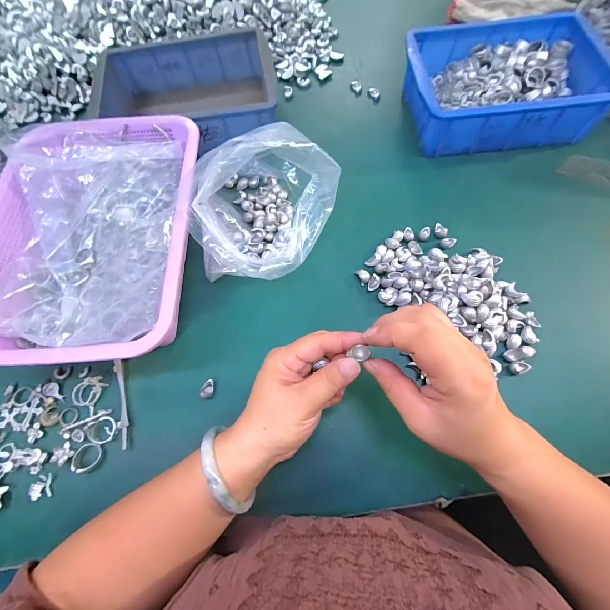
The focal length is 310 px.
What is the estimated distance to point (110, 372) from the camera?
13.53 inches

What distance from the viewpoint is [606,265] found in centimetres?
35.4

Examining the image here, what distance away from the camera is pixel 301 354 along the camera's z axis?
0.792 ft

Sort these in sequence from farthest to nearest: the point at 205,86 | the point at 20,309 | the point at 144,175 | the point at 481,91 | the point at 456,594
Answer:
1. the point at 205,86
2. the point at 481,91
3. the point at 144,175
4. the point at 20,309
5. the point at 456,594

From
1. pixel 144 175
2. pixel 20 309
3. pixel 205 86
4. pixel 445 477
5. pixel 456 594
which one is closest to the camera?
pixel 456 594

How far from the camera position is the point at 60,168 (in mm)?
344

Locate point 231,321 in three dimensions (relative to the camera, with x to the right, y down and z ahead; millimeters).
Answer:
(-84, 19, 355)

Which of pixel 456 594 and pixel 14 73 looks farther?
pixel 14 73

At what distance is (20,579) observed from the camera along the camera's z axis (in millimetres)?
217

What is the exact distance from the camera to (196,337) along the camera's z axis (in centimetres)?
35.3

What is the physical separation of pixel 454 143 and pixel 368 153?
0.114m

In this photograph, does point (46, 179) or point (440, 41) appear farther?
point (440, 41)

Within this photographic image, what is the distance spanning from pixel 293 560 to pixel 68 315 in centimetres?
31.2

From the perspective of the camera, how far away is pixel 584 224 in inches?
14.70

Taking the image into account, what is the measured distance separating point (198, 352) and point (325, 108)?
42.7 cm

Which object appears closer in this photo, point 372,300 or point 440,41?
point 372,300

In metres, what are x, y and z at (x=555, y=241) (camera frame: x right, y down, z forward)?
(0.300, -0.076, 0.372)

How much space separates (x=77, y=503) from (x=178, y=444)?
0.349 feet

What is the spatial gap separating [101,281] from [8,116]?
41.6 cm

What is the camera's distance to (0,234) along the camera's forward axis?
34.0cm

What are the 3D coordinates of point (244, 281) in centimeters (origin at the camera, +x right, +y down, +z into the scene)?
(-7.5, -2.9, 38.5)

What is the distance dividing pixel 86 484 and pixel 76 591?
11.5 centimetres

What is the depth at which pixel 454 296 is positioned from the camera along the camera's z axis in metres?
0.322
